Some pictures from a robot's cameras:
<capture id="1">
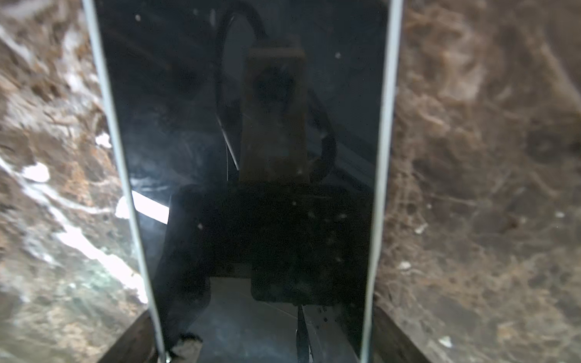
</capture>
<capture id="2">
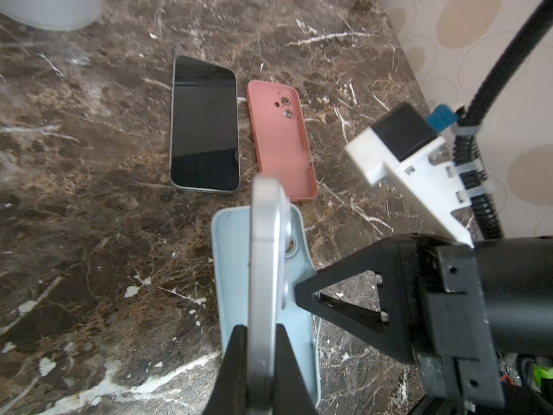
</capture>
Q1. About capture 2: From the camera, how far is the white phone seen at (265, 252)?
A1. approximately 0.060 m

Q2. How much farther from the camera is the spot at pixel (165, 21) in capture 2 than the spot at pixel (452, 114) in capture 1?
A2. 0.184 m

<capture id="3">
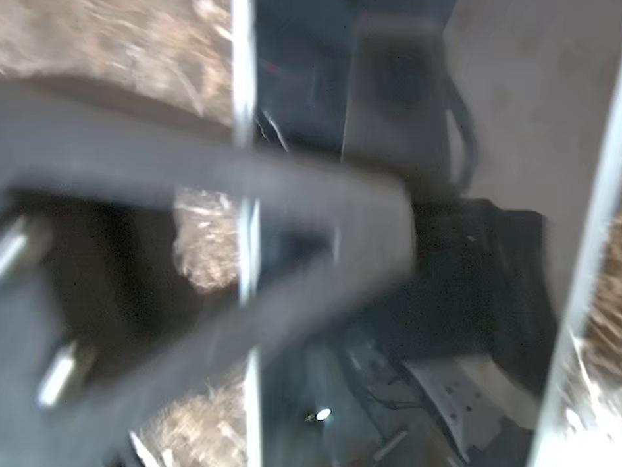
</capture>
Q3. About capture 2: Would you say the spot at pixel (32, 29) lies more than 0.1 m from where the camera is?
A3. yes

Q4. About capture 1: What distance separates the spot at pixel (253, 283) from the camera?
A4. approximately 0.081 m

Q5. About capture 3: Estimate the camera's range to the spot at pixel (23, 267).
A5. approximately 0.083 m

